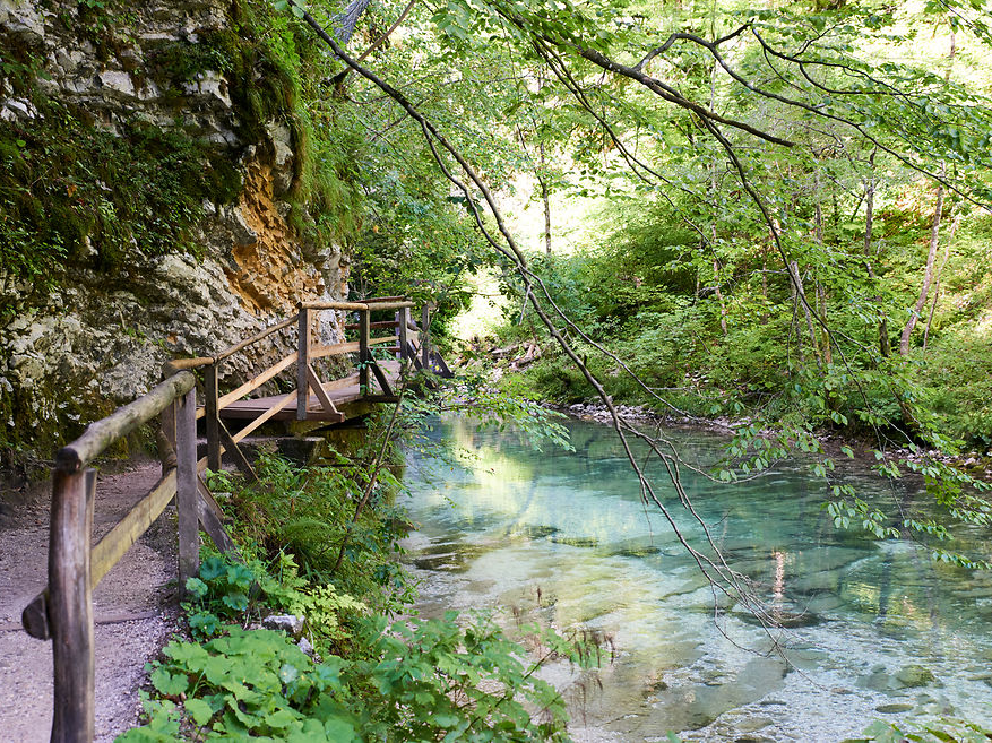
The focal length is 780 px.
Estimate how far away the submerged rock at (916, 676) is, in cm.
574.6
